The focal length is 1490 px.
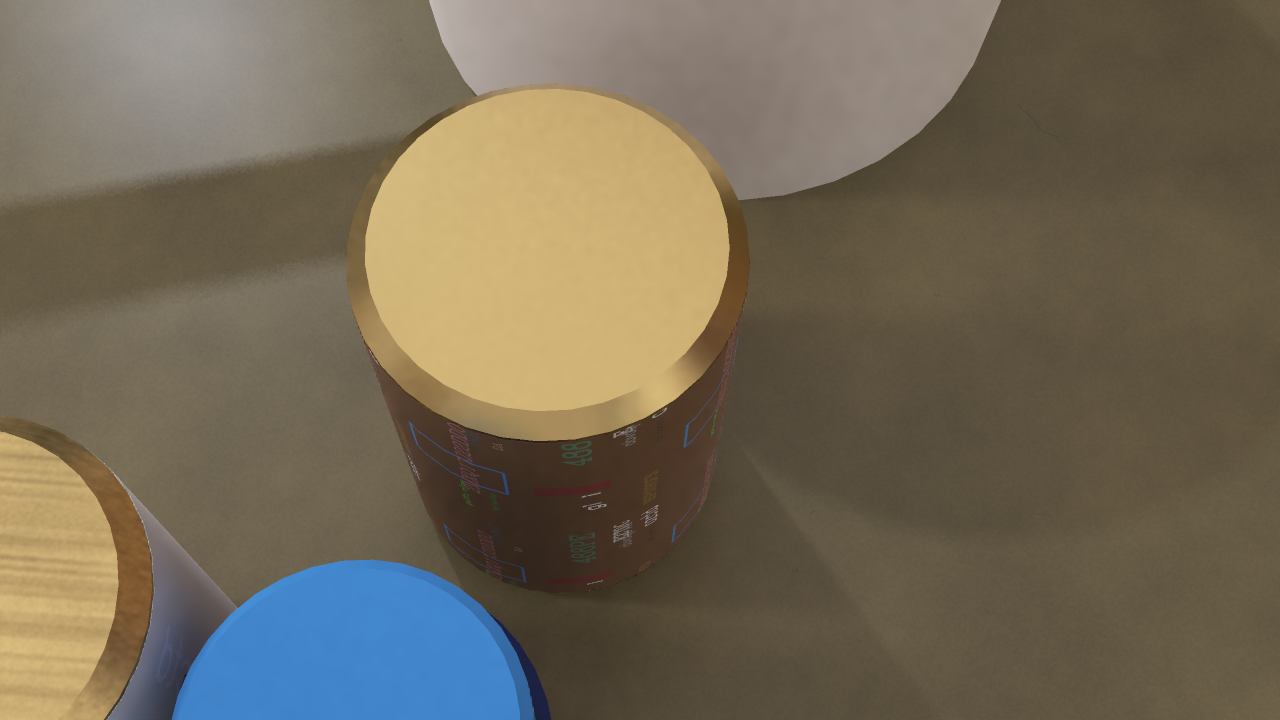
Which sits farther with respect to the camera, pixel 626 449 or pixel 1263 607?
pixel 1263 607

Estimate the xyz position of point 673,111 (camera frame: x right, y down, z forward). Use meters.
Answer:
(0.008, -0.060, 0.361)

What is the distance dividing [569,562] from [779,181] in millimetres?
124

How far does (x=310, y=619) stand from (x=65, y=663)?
3.7cm

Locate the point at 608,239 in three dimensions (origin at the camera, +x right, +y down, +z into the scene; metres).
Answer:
(-0.006, -0.022, 0.271)

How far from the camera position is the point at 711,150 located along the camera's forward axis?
0.376 m

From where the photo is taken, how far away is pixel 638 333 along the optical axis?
263mm

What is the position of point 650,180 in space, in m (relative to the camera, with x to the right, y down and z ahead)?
(0.002, -0.033, 0.276)

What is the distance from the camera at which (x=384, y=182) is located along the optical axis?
275 mm

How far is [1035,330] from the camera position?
15.22 inches

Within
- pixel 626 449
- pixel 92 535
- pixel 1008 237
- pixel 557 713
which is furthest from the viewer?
pixel 1008 237

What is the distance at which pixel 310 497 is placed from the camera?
0.365m

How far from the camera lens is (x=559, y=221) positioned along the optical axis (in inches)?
10.71

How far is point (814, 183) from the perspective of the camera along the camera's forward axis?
401 mm

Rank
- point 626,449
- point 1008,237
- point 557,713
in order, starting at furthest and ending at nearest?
point 1008,237 > point 557,713 > point 626,449

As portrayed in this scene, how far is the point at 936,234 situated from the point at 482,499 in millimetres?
162

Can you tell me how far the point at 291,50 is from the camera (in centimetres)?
41.8

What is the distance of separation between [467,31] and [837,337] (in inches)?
4.86

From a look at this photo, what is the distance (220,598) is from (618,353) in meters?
0.097

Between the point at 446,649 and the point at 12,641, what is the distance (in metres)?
0.066

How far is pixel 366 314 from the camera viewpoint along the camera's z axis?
0.873 feet
